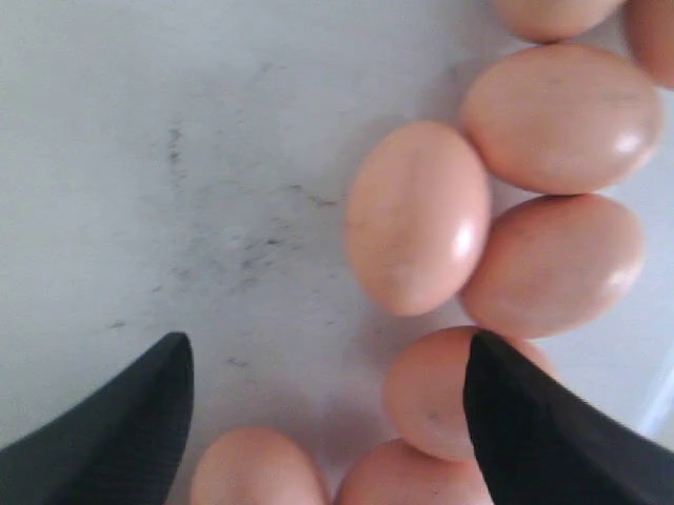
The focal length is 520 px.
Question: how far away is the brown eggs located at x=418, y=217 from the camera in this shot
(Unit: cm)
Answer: 13.5

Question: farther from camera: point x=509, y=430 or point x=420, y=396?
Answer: point x=420, y=396

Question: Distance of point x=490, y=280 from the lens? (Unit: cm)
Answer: 15.3

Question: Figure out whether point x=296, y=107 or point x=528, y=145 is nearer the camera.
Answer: point x=528, y=145

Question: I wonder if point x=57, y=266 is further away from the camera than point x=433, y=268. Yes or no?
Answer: Yes.

